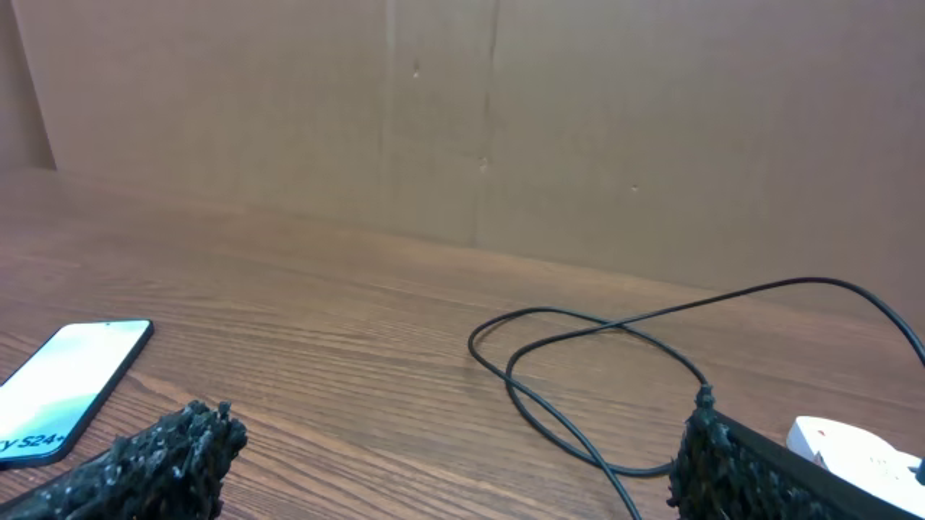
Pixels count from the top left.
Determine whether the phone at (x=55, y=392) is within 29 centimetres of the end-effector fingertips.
no

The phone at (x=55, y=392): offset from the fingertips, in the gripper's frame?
30.0 centimetres left, then 16.3 centimetres down, then 19.8 centimetres forward

